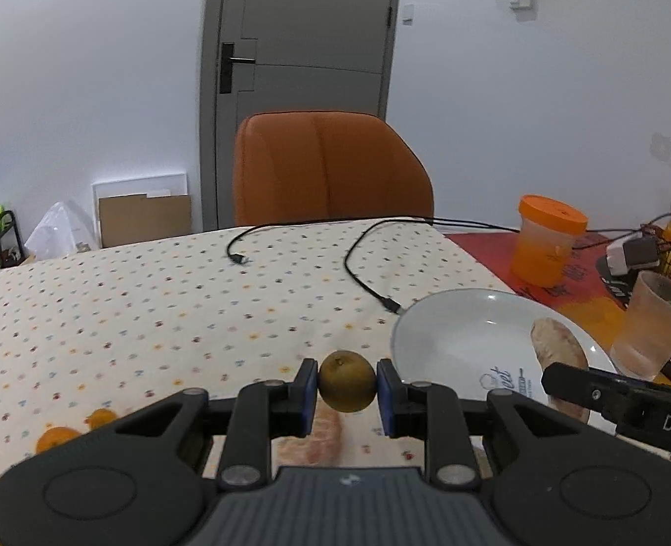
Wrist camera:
Between the surface at [101, 359] and the surface at [437, 244], the one that comes first in depth is the surface at [101, 359].
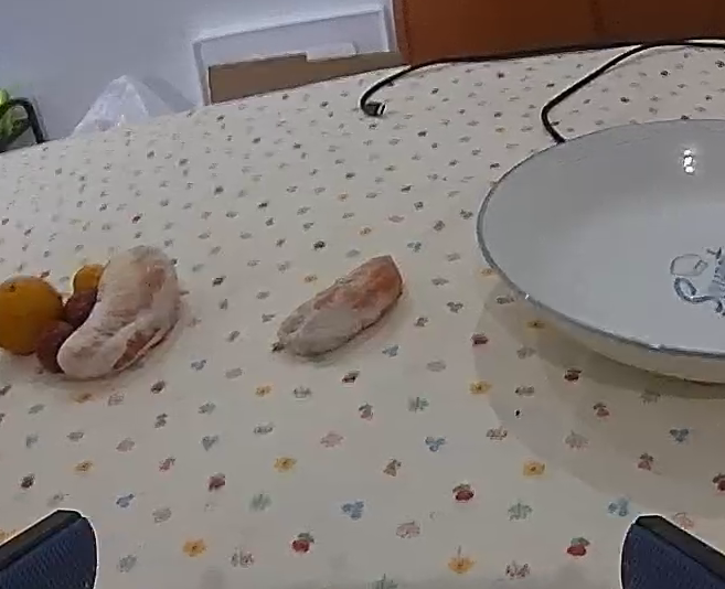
Between the surface at [697, 285] and the surface at [493, 541], the one that comes first in depth is the surface at [493, 541].
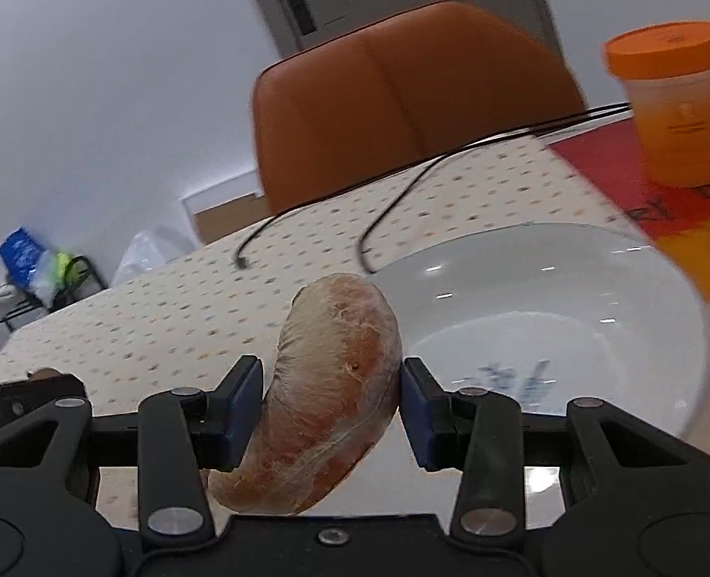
Between the surface at [111, 223] and the surface at [535, 278], the one that comes first in depth is the surface at [535, 278].
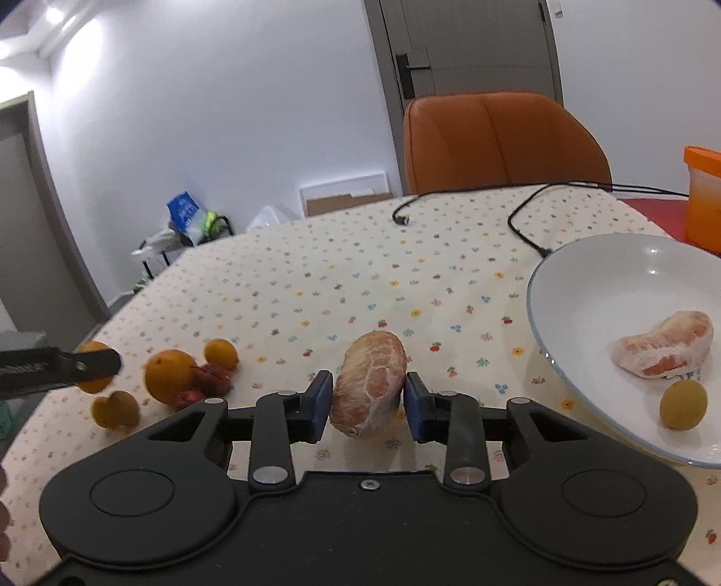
Between the surface at [107, 338] and the surface at [494, 24], the one that comes first in depth is the surface at [107, 338].
